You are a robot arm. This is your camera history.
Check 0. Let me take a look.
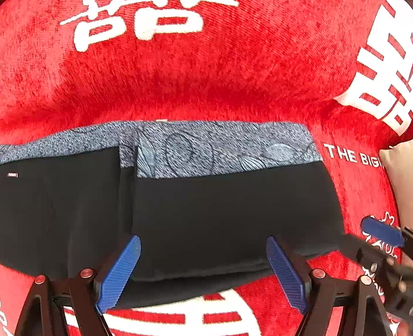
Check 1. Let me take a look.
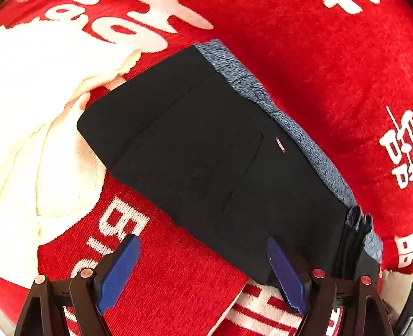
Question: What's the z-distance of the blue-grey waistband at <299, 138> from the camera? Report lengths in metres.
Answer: 0.211 meters

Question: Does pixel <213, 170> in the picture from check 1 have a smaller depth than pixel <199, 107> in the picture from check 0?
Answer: Yes

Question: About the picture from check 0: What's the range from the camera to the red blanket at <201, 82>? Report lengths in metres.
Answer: 0.201 meters

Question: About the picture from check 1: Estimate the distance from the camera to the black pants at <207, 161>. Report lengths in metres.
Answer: 0.163 meters

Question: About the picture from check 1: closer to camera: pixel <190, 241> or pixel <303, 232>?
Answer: Pixel <190, 241>

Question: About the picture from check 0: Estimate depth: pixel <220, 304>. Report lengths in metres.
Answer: 0.140 meters

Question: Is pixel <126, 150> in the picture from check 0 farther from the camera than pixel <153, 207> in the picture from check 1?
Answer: Yes

